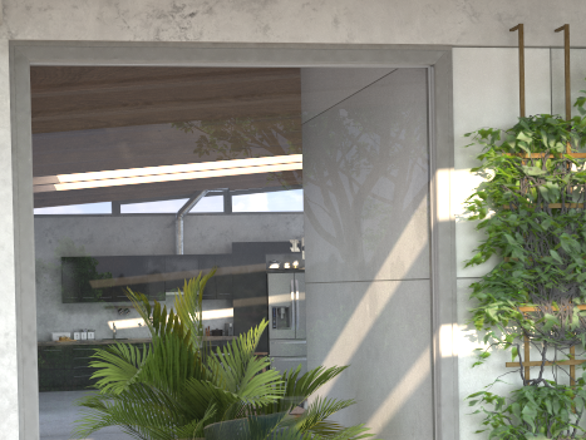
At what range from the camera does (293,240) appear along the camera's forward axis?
4.60m

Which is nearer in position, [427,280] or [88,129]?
[88,129]

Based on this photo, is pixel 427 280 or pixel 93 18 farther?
pixel 427 280

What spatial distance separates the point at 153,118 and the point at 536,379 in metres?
1.88

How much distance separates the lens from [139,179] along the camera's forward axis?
14.6 ft

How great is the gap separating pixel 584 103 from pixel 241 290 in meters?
1.63

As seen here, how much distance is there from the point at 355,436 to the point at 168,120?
59.6 inches

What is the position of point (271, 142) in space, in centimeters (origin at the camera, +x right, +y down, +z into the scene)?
(-9, -32, 461)

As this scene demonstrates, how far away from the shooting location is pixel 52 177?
14.4ft

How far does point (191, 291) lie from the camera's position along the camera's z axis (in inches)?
177

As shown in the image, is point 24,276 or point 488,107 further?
point 488,107

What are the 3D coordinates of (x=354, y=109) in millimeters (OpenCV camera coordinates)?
(250, -453, 4702)

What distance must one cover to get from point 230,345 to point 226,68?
1127mm

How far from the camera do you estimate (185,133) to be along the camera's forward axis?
4.52 metres

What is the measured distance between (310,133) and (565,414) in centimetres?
155

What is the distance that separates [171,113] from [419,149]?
1.06m

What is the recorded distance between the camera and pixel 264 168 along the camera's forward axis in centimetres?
459

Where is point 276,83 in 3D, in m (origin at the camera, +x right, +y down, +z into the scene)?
(-0.07, -0.56, 4.63)

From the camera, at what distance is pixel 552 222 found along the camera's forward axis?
4.61 metres

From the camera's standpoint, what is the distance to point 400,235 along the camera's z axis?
15.5 ft

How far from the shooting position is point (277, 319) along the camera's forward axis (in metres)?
4.57
